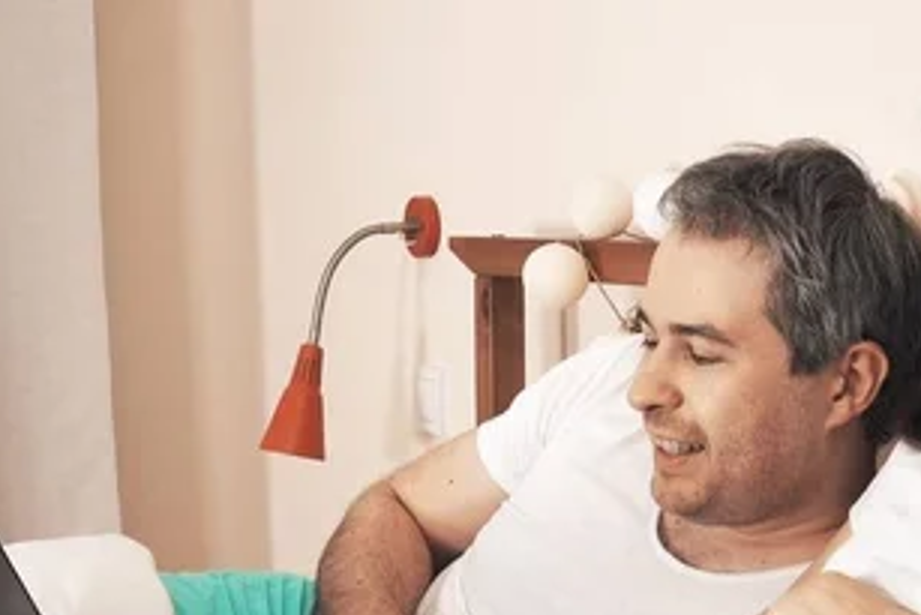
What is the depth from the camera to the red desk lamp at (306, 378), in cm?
226.2
